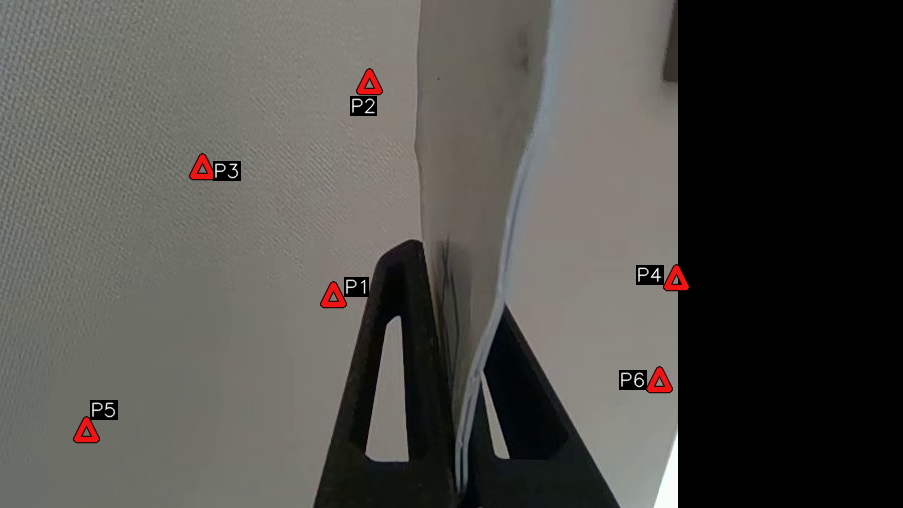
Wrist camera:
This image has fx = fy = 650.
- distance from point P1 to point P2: 8cm.
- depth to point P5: 23cm.
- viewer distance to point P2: 23cm.
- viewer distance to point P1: 26cm.
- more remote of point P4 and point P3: Point P4.
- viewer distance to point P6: 45cm.
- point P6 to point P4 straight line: 9cm.
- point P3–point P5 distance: 10cm.
